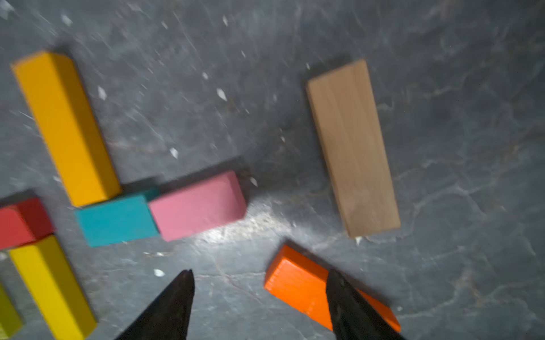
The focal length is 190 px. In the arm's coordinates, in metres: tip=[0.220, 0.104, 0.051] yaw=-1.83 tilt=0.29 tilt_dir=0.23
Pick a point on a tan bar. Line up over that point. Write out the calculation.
Tan bar: pixel (352, 147)
Spot straight below the gripper: (274, 231)
Gap right in the picture ≈ 0.043 m
Gap up in the picture ≈ 0.059 m
Picture right, in the arm's axes = (cos(yaw), sin(yaw)) = (cos(-1.83), sin(-1.83)) = (-0.256, -0.967)
Picture up, in the arm's axes = (-sin(yaw), cos(yaw)) = (0.967, -0.256)
Move = gap right · picture right + gap up · picture up = 0.043 · (-0.256, -0.967) + 0.059 · (0.967, -0.256) = (0.046, -0.057) m
Target = tip + move = (0.220, 0.104) + (0.046, -0.057) = (0.266, 0.047) m
Distance to move = √(0.046² + (-0.057)²) = 0.073 m
Already lined up (within 0.02 m)? 0.073 ≥ 0.02, so no
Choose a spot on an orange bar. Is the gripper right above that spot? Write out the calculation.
Orange bar: pixel (298, 285)
Spot straight below the gripper: (274, 231)
Gap right in the picture ≈ 0.018 m
Gap up in the picture ≈ -0.029 m
Picture right, in the arm's axes = (cos(yaw), sin(yaw)) = (cos(-1.83), sin(-1.83)) = (-0.256, -0.967)
Picture up, in the arm's axes = (-sin(yaw), cos(yaw)) = (0.967, -0.256)
Move = gap right · picture right + gap up · picture up = 0.018 · (-0.256, -0.967) + (-0.029) · (0.967, -0.256) = (-0.033, -0.010) m
Target = tip + move = (0.220, 0.104) + (-0.033, -0.010) = (0.187, 0.094) m
Distance to move = √((-0.033)² + (-0.010)²) = 0.034 m
Lined up (within 0.02 m)? 0.034 ≥ 0.02, so no
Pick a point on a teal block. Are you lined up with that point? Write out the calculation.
Teal block: pixel (117, 221)
Spot straight below the gripper: (274, 231)
Gap right in the picture ≈ -0.111 m
Gap up in the picture ≈ 0.008 m
Picture right, in the arm's axes = (cos(yaw), sin(yaw)) = (cos(-1.83), sin(-1.83)) = (-0.256, -0.967)
Picture up, in the arm's axes = (-sin(yaw), cos(yaw)) = (0.967, -0.256)
Move = gap right · picture right + gap up · picture up = -0.111 · (-0.256, -0.967) + 0.008 · (0.967, -0.256) = (0.036, 0.105) m
Target = tip + move = (0.220, 0.104) + (0.036, 0.105) = (0.256, 0.209) m
Distance to move = √(0.036² + 0.105²) = 0.111 m
Lined up (within 0.02 m)? 0.111 ≥ 0.02, so no
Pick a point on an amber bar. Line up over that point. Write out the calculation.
Amber bar: pixel (66, 126)
Spot straight below the gripper: (274, 231)
Gap right in the picture ≈ -0.136 m
Gap up in the picture ≈ 0.068 m
Picture right, in the arm's axes = (cos(yaw), sin(yaw)) = (cos(-1.83), sin(-1.83)) = (-0.256, -0.967)
Picture up, in the arm's axes = (-sin(yaw), cos(yaw)) = (0.967, -0.256)
Move = gap right · picture right + gap up · picture up = -0.136 · (-0.256, -0.967) + 0.068 · (0.967, -0.256) = (0.101, 0.114) m
Target = tip + move = (0.220, 0.104) + (0.101, 0.114) = (0.321, 0.218) m
Distance to move = √(0.101² + 0.114²) = 0.152 m
Already lined up (within 0.02 m)? 0.152 ≥ 0.02, so no
